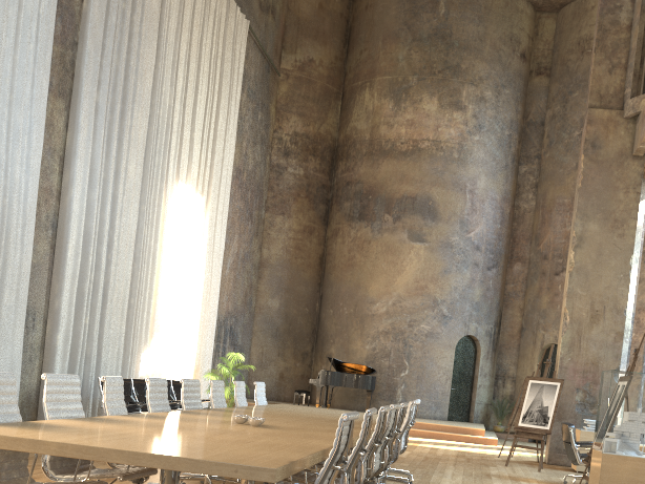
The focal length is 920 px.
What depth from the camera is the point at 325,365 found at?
24654mm

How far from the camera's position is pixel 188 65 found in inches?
695

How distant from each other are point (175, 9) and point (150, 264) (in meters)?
4.35

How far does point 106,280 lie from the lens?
14385 mm

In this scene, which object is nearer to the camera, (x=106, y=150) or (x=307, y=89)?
(x=106, y=150)

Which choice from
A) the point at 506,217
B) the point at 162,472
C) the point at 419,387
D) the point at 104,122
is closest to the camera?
the point at 162,472

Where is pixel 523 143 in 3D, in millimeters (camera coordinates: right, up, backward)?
(5466, 2628, -25748)

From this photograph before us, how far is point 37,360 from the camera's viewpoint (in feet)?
41.5

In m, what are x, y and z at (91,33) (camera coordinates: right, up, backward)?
(-3.17, 2.82, -13.57)

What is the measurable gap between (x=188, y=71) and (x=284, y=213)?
786 centimetres

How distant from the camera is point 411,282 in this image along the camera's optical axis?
77.7ft

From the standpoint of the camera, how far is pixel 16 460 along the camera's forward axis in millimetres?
4936

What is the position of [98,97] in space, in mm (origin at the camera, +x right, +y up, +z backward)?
(-3212, 2027, -13945)

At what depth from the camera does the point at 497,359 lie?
81.8 feet

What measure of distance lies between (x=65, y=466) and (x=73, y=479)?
0.82 ft

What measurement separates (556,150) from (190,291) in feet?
37.0

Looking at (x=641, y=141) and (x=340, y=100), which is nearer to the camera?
(x=641, y=141)

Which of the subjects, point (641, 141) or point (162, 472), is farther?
point (641, 141)

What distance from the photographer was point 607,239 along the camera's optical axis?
54.9 ft

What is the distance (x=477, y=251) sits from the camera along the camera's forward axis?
2414 centimetres

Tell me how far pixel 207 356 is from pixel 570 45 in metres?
12.8

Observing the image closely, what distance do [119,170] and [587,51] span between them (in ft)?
47.4

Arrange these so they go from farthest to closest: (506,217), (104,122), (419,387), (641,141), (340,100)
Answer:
(340,100)
(506,217)
(419,387)
(641,141)
(104,122)
